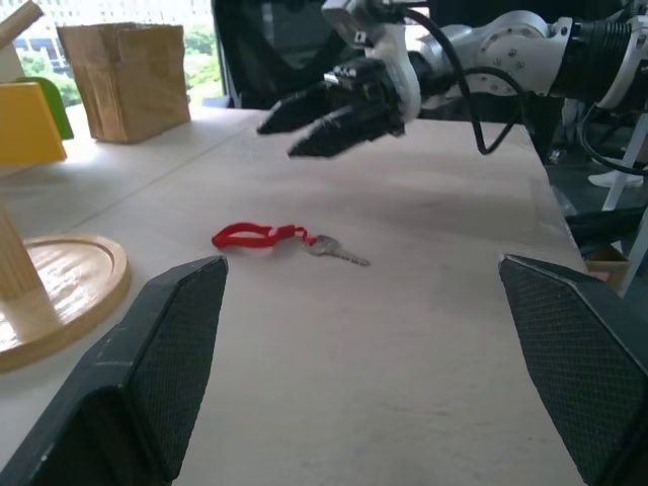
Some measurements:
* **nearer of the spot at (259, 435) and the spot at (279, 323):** The spot at (259, 435).
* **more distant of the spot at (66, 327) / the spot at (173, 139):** The spot at (173, 139).
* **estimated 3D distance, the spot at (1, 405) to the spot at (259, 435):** 5 inches.
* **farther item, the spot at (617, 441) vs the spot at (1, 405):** The spot at (1, 405).
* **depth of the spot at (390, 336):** 8 inches.
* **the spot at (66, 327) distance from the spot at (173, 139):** 16 inches.
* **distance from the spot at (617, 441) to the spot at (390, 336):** 6 inches.
